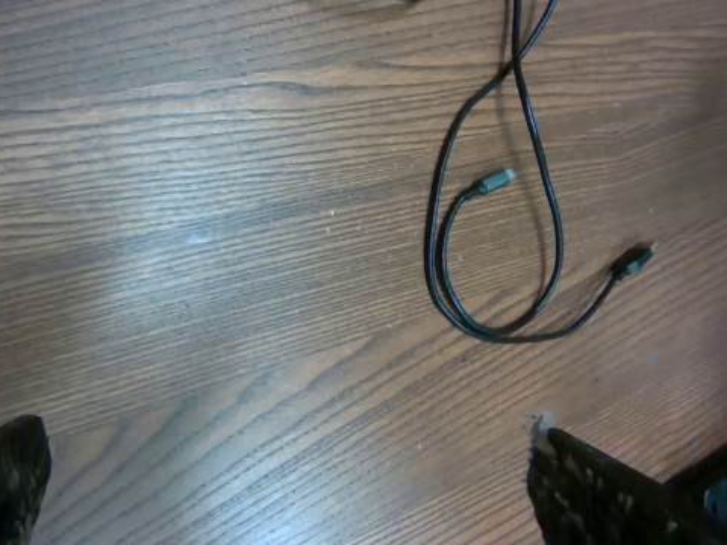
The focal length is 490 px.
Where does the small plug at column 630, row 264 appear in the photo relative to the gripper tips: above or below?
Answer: In the photo, the small plug at column 630, row 264 is above the gripper tips.
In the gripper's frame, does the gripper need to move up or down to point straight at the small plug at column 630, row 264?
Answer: Move down.
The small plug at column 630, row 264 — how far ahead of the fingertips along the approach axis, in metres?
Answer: It's 0.271 metres.
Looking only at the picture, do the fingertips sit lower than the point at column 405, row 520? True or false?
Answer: False.
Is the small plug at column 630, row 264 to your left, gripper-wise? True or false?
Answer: false
